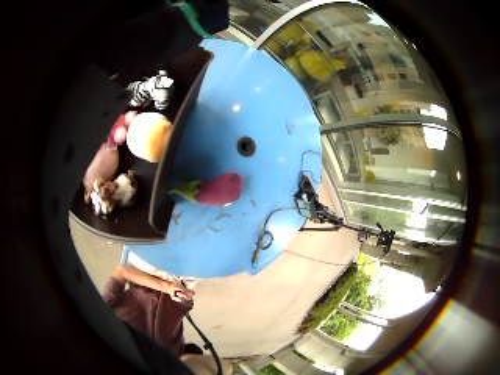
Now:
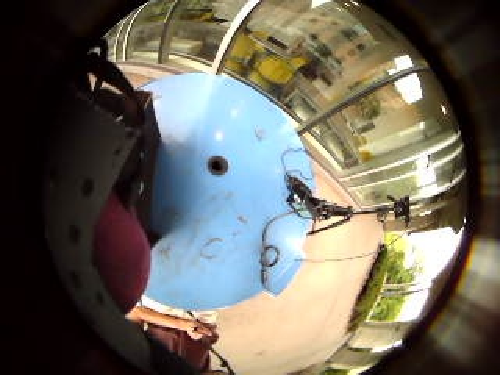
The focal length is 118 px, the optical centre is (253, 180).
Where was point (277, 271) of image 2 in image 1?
[267, 255]
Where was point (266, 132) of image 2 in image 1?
[296, 128]
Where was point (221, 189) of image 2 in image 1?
[243, 170]
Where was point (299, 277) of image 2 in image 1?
[272, 264]
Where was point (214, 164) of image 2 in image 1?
[244, 145]
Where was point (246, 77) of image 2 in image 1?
[284, 60]
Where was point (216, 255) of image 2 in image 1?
[222, 229]
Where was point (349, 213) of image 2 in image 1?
[339, 223]
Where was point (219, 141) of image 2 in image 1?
[254, 123]
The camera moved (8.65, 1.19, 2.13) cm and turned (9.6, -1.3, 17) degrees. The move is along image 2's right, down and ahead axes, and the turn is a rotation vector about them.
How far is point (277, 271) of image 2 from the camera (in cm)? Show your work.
Match in image 1: (267, 255)
Lens distortion: too large to triangulate
Estimated depth: about 41.9 cm
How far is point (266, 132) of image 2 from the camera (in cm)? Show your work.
Match in image 1: (296, 128)
Lens distortion: small
With the camera's turn undone = (296, 128) rotated by (-9.6, 1.3, -17) degrees = (283, 140)
Shift in x = 283 - 266 = 17 px
Pixels from centre = 283 - 253 = 30 px
Depth = (focal length * move right - pixels from centre * move ahead) / shift = (118 * 8.65 - 30 * 2.13) / 17 = (1020.7 - 63.9) / 17 = 956.8 / 17 = 56.3 cm
